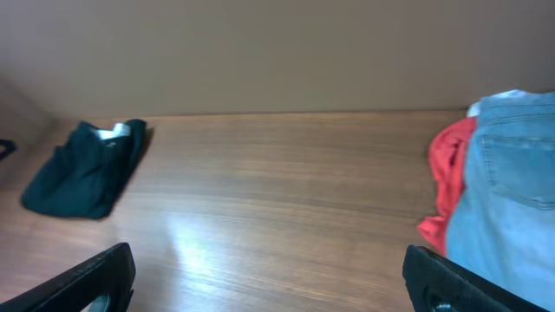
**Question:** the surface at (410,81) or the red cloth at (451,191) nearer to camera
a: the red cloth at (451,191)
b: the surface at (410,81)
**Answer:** a: the red cloth at (451,191)

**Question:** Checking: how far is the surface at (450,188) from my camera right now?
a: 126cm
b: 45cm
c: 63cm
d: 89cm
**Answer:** b: 45cm

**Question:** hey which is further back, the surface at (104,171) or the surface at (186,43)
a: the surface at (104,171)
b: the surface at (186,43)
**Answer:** a: the surface at (104,171)

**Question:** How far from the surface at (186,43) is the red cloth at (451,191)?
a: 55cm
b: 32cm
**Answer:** a: 55cm

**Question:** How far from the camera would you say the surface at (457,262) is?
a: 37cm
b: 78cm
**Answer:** a: 37cm

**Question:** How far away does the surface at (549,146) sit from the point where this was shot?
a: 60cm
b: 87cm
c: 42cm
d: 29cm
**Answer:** c: 42cm

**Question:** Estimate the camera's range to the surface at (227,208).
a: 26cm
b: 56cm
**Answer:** b: 56cm

